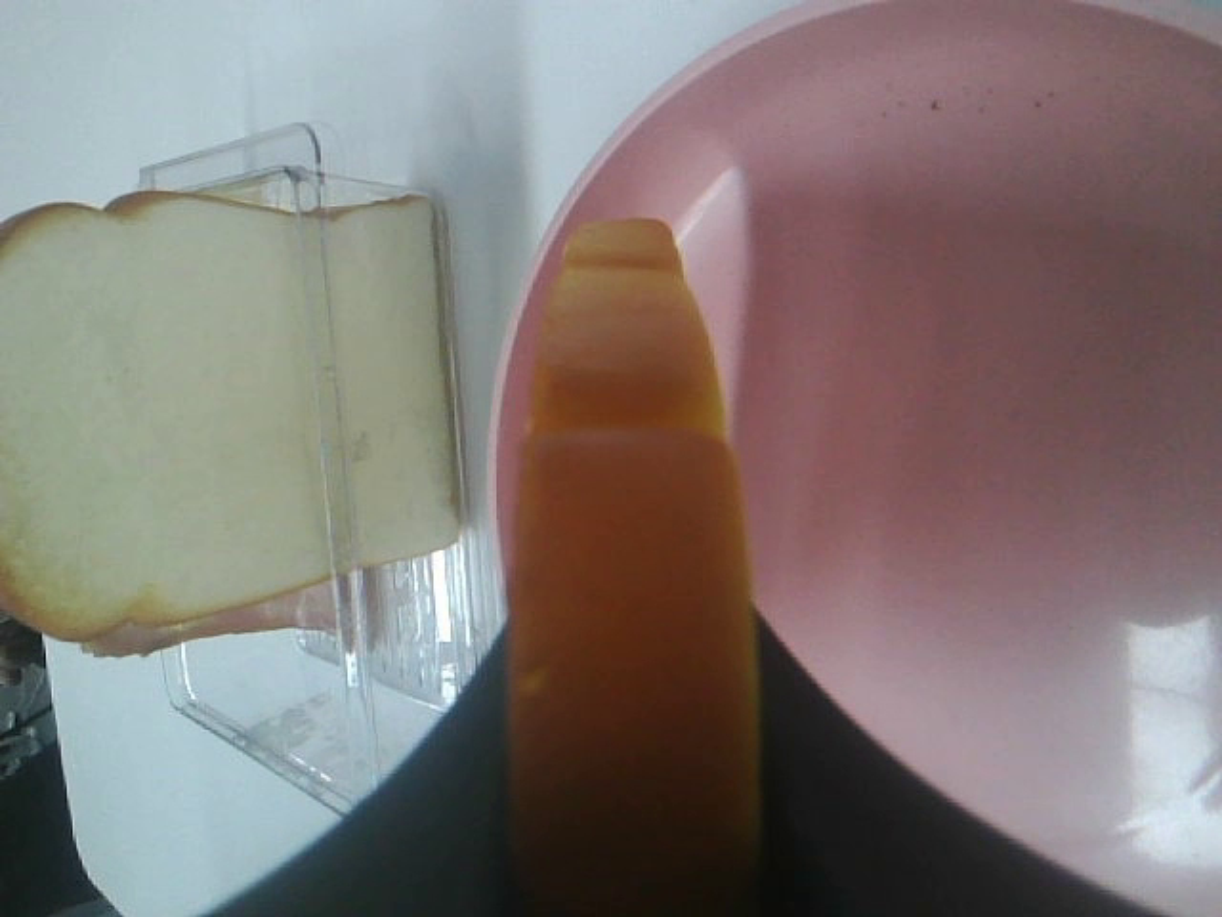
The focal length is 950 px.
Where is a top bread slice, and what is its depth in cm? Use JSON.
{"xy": [163, 411], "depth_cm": 21.9}
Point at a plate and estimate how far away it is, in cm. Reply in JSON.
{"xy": [944, 209], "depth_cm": 17.6}
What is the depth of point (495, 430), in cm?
23.3
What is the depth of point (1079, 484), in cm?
16.7
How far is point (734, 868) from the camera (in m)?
0.070
